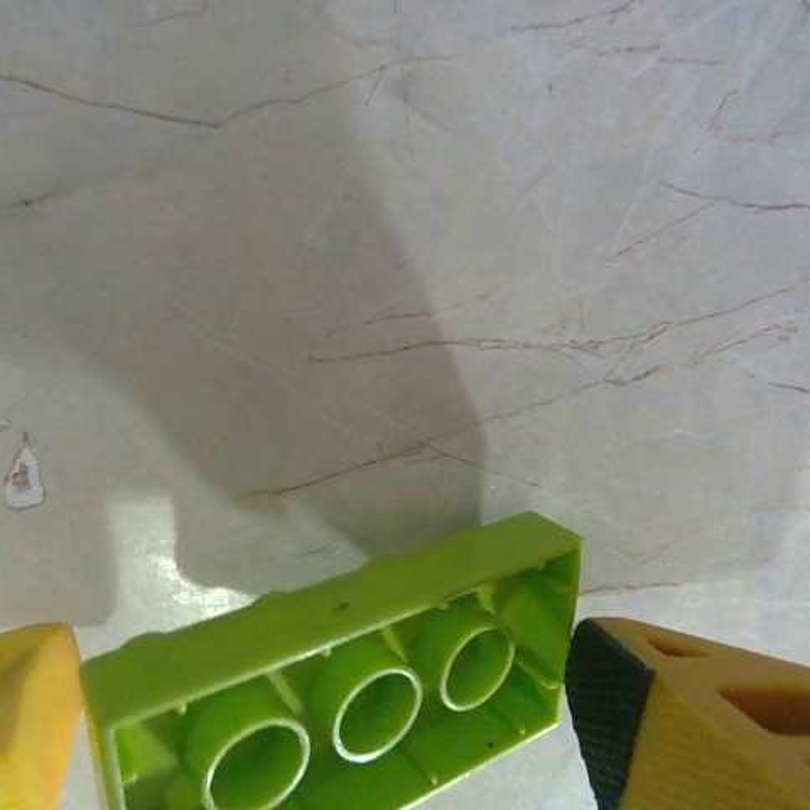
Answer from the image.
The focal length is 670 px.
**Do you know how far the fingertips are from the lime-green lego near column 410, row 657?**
Around 1.2 cm to the lime-green lego near column 410, row 657.

